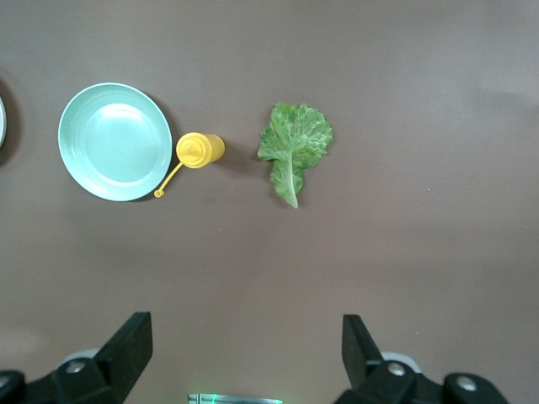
Determine the displacement, expressed in the gripper frame, that brings the fingertips to the green lettuce leaf. I need it in cm.
6.0 to the right / 13.0 up / 40.0 forward
